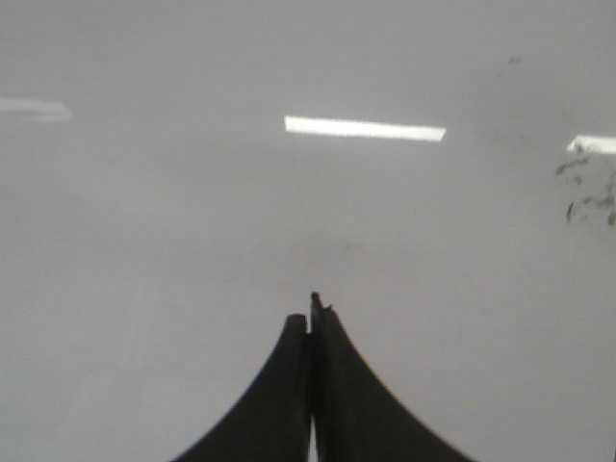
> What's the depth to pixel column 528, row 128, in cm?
32.9cm
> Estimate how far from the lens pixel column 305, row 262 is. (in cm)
35.6cm
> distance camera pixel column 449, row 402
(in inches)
14.7in
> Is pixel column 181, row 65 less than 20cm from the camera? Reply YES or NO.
NO
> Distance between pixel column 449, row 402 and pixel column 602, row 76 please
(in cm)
25.9cm
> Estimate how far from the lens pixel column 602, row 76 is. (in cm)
32.0cm
